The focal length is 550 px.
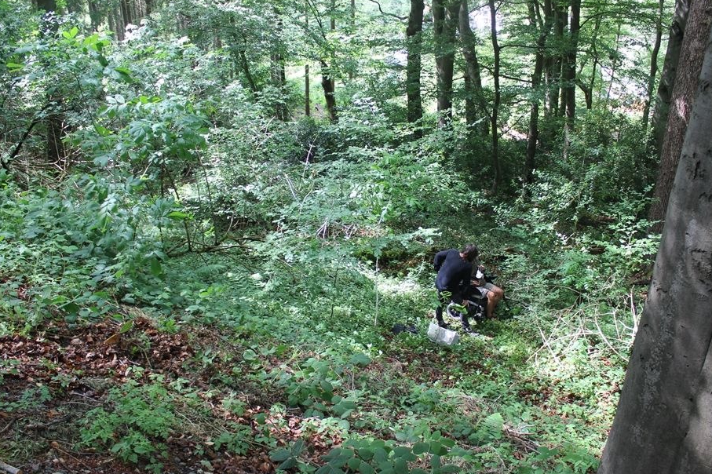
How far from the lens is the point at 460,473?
3655 millimetres

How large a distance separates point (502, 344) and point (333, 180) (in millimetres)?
3317

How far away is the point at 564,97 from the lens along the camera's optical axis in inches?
787

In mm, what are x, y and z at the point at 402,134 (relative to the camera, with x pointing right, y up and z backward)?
(1035, 2281, -12296)

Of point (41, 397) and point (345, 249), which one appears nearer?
point (41, 397)

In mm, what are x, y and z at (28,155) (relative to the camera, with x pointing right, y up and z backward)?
(-5833, 1444, -9854)

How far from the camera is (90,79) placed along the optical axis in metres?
5.44

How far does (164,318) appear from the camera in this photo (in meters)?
5.06

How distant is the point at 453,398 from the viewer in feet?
17.5

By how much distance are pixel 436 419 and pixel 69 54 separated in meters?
5.31

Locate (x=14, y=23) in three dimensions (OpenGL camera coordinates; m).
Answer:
(-5.19, 3.24, -8.46)

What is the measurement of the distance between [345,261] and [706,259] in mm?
4778

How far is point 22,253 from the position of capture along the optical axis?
527 centimetres

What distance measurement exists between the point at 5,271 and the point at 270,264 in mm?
2805

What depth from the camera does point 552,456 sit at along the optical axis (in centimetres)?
432

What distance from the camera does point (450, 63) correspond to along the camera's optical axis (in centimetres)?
1531

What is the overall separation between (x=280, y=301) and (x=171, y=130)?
2584mm

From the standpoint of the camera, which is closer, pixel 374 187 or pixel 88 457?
pixel 88 457

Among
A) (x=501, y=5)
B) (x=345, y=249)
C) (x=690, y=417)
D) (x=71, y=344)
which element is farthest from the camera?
(x=501, y=5)

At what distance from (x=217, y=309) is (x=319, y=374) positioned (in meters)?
1.62

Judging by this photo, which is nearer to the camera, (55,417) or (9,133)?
(55,417)

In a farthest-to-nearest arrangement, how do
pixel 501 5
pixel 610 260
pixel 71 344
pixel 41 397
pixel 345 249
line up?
pixel 501 5
pixel 610 260
pixel 345 249
pixel 71 344
pixel 41 397

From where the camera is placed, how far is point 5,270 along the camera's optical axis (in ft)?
16.4
